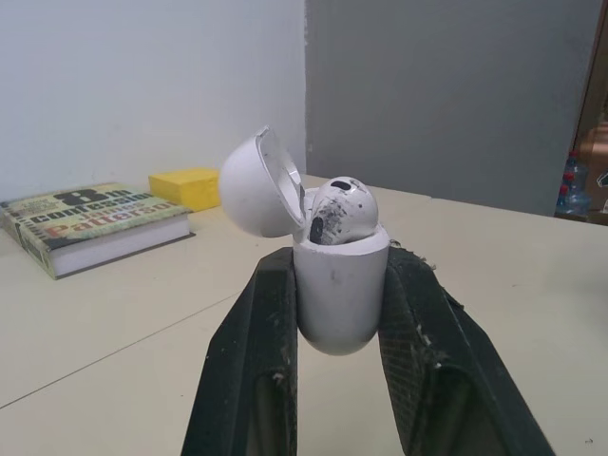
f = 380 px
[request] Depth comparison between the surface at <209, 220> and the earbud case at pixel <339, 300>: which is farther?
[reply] Looks like the surface at <209, 220>.
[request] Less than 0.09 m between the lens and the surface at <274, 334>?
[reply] yes
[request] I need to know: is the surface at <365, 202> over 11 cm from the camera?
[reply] no
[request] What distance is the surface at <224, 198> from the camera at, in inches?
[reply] I'd say 2.9 in.
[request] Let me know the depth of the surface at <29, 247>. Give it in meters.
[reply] 0.402 m.
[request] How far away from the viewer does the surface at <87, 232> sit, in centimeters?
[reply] It's roughly 39.4 cm from the lens.
